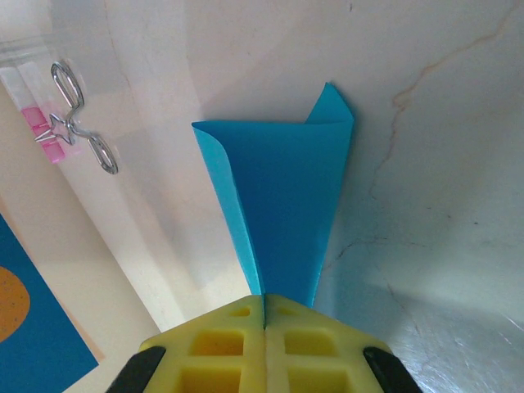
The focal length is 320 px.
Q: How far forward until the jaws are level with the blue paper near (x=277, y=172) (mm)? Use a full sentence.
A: The approach-axis offset between the TCP and the blue paper near (x=277, y=172) is 15 mm.
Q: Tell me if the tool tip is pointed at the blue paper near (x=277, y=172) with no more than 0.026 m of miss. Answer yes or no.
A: No
